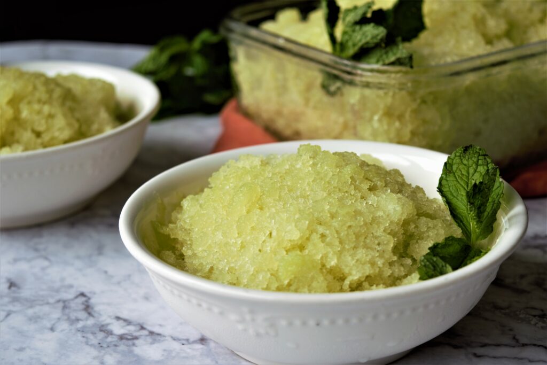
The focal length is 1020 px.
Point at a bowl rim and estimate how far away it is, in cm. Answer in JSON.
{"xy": [311, 298], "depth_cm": 31.8}
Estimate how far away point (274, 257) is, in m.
0.346
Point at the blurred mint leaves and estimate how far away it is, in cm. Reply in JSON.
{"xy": [189, 74], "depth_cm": 64.3}
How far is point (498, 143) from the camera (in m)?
0.483
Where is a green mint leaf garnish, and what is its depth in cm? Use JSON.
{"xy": [465, 208], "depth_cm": 36.4}
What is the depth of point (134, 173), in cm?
54.1
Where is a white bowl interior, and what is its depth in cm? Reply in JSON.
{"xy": [388, 154], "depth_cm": 42.0}
